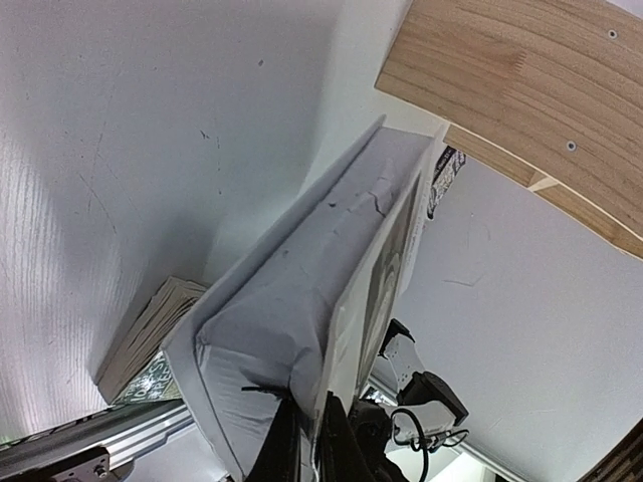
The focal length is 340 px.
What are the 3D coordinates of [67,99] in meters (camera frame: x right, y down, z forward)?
(-0.117, -0.065, 0.126)

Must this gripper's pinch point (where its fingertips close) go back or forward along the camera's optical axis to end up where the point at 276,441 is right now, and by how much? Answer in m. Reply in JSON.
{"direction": "back", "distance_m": 0.025}

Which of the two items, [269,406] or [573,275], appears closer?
[269,406]

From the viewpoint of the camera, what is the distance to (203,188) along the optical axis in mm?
235

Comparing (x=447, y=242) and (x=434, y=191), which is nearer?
(x=434, y=191)

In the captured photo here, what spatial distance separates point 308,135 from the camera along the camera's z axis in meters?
0.300

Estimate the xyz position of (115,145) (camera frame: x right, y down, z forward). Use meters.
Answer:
(-0.108, -0.049, 0.162)

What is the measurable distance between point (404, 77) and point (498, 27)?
115mm

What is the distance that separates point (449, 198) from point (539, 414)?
2.384 ft

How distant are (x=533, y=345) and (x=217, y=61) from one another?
1.012 metres

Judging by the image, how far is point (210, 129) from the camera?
21.0 cm

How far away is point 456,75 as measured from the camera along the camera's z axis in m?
0.292

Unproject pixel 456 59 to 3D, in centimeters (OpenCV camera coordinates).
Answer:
(14.3, -17.4, 29.0)

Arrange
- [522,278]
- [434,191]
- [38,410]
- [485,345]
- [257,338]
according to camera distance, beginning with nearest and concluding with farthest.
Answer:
[257,338]
[38,410]
[434,191]
[522,278]
[485,345]

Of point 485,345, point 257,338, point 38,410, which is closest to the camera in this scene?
point 257,338

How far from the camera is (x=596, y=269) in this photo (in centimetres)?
69.9

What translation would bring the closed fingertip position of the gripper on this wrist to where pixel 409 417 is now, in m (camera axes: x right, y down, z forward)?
(0.128, 0.187, 0.302)

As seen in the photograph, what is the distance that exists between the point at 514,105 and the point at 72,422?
19.99 inches

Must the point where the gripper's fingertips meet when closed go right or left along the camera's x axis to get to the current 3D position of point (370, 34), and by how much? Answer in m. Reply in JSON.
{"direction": "right", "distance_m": 0.055}

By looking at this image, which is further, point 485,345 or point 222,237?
point 485,345

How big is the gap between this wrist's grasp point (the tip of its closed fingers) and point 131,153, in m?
0.164

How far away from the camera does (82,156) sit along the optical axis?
0.148 metres

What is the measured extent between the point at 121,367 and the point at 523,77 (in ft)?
1.438

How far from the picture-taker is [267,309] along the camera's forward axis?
97mm

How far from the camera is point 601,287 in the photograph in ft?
2.271

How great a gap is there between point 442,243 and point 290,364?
0.920 m

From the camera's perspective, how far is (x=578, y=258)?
727mm
